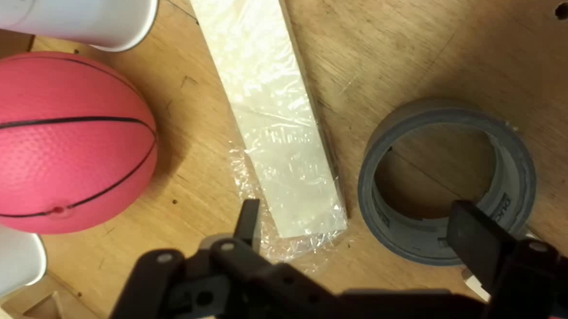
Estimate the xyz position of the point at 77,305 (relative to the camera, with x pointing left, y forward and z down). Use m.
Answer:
(0.214, 0.369, 0.151)

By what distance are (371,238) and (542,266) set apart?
16.1 cm

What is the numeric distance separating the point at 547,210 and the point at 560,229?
0.016 meters

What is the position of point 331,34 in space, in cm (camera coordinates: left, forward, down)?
(-3.1, 22.9, -8.1)

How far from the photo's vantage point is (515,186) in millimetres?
184

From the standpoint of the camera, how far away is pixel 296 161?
241mm

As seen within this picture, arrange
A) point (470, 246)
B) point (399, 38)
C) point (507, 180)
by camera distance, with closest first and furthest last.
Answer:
point (470, 246) < point (507, 180) < point (399, 38)

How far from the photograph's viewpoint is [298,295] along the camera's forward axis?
86 millimetres

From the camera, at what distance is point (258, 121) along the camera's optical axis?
0.241 metres

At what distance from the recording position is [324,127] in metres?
0.247

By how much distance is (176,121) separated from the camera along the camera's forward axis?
28.0 cm

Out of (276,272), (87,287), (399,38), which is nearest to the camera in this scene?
(276,272)

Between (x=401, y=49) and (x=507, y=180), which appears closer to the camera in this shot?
(x=507, y=180)

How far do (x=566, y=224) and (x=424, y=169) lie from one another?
0.093 m

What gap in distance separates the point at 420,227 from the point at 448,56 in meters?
0.110

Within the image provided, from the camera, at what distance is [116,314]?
0.281 ft

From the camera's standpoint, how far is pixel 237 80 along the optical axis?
235mm

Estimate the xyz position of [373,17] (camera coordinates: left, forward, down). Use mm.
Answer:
(-56, 219, -88)

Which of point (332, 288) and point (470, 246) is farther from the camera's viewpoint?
point (332, 288)

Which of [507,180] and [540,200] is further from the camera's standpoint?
[540,200]

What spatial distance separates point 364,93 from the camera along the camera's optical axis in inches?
9.19

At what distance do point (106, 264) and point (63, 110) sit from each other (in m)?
0.206

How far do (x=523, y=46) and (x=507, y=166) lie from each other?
0.231 feet
